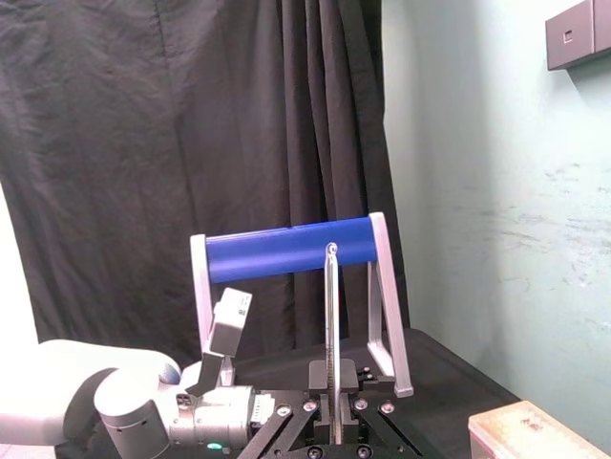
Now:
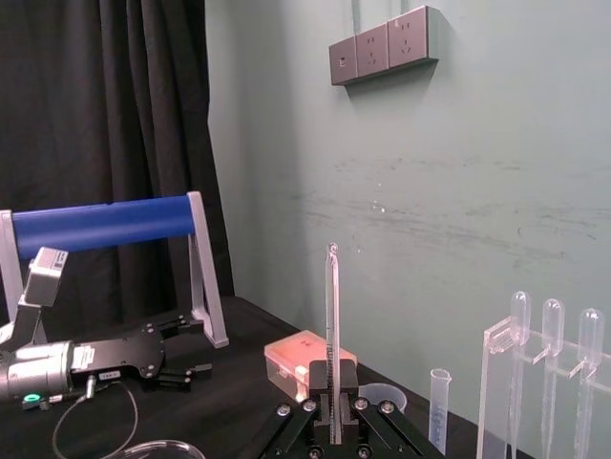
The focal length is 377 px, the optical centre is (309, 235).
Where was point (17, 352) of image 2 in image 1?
[203, 395]
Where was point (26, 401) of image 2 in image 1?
[209, 448]
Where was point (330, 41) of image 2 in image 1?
[548, 15]
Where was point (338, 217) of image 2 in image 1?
[549, 239]
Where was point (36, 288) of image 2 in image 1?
[220, 337]
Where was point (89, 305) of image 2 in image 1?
[266, 318]
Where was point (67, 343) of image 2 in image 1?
[248, 389]
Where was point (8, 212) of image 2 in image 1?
[202, 237]
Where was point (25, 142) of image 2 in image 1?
[220, 167]
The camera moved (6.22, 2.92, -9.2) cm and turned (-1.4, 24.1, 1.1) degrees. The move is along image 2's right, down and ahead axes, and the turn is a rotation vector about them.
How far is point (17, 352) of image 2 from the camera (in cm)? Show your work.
In image 1: (203, 395)
Lens distortion: small
Corrected for the turn = (203, 395) rotated by (1.4, -24.1, -1.1) degrees = (2, 426)
Parallax in y = 426 - 352 = 74 px
Pixels from centre = 426 - 235 = 191 px
Depth = (focal length × move down - pixels from centre × move ahead) / parallax = (377 × 2.92 - 191 × (-9.2)) / 74 = (1100.84 - (-1757.2)) / 74 = 2858.04 / 74 = 38.6 cm
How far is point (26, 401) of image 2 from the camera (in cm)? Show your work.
In image 1: (209, 448)
Lens distortion: small
Corrected for the turn = (209, 448) rotated by (1.4, -24.1, -1.1) degrees = (13, 488)
Parallax in y = 488 - 401 = 87 px
Pixels from centre = 488 - 235 = 253 px
Depth = (focal length × move down - pixels from centre × move ahead) / parallax = (377 × 2.92 - 253 × (-9.2)) / 87 = (1100.84 - (-2327.6)) / 87 = 3428.44 / 87 = 39.4 cm
